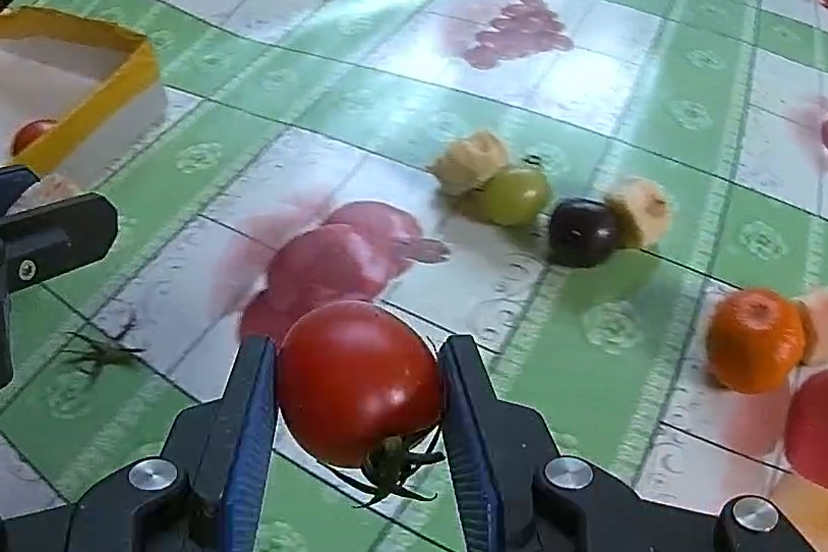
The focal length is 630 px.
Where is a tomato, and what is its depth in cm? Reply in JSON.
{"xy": [359, 382], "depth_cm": 10.6}
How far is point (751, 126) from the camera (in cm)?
27.2
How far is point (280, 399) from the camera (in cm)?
11.4
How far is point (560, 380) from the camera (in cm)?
19.7
